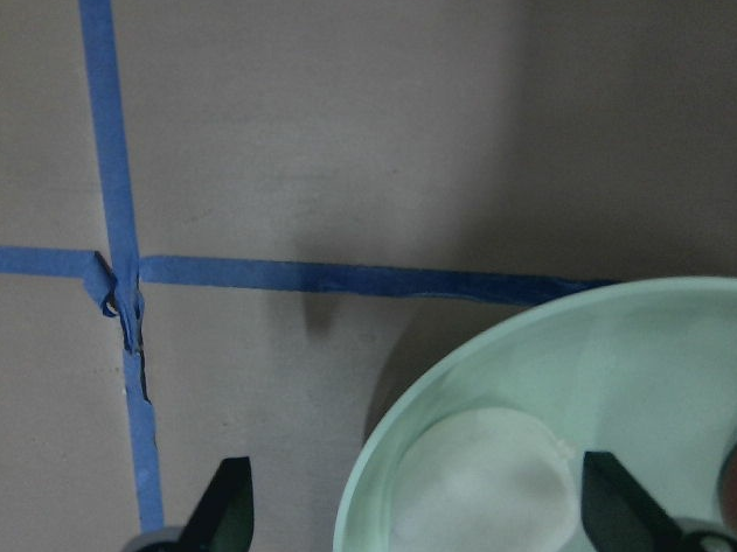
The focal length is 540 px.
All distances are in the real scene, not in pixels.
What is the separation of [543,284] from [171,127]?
12.5 cm

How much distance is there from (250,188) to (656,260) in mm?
127

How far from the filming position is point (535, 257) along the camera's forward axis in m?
0.168

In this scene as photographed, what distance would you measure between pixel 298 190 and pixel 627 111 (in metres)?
0.098

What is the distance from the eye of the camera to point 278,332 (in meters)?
0.183

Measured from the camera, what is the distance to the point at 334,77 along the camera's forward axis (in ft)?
0.514

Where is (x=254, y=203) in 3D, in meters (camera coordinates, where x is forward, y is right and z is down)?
(0.170, -0.036, -0.023)

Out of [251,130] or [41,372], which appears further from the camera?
[41,372]

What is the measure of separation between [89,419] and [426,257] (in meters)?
0.138

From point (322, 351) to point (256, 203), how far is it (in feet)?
0.178

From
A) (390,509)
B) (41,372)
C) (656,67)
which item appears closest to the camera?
(656,67)

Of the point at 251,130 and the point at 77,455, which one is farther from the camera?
the point at 77,455

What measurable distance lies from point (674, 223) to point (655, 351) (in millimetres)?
40

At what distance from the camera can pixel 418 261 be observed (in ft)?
0.562

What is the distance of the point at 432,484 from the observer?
160 mm

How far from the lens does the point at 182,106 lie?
163mm

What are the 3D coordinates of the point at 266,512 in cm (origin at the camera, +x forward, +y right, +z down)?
(20.6, -3.9, 9.0)

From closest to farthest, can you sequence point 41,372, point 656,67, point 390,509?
point 656,67 < point 390,509 < point 41,372

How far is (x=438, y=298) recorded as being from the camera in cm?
17.4

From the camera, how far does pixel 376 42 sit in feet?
0.501

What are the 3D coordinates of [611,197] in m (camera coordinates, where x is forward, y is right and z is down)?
(0.160, 0.072, -0.023)

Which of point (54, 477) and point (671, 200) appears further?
point (54, 477)

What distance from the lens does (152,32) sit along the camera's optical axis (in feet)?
0.516
